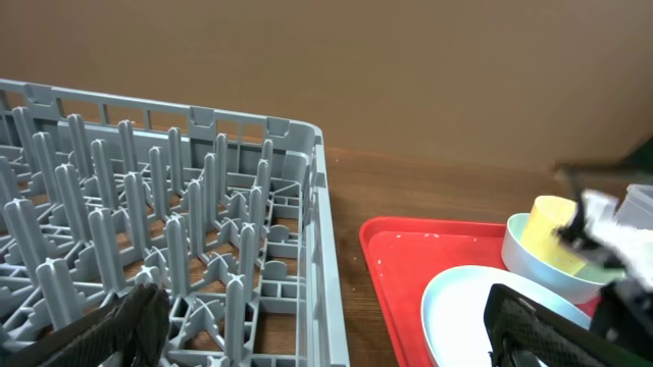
Forward distance along the tool axis, fingertips to the red tray seen at [413, 248]?
a. 18.0 cm
b. 25.4 cm
Answer: b
Where does the red tray seen at [413, 248] sit, left or right, with respect to the gripper?
a. left
b. right
Answer: b
